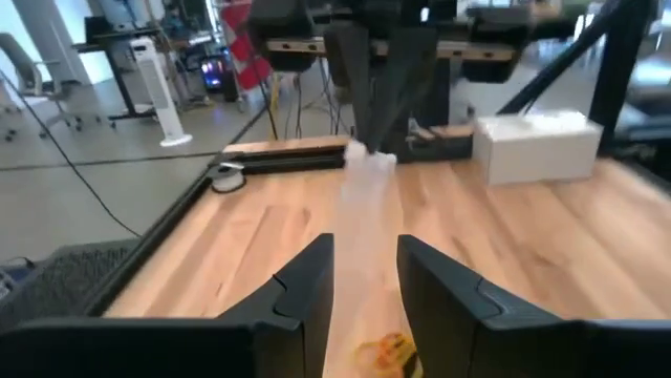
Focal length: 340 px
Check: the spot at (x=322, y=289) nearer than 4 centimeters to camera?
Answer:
nope
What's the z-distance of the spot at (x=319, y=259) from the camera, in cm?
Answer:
8.3 centimeters
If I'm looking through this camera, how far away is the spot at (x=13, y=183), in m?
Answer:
2.901 meters
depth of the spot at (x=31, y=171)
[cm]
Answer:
312.2 centimeters
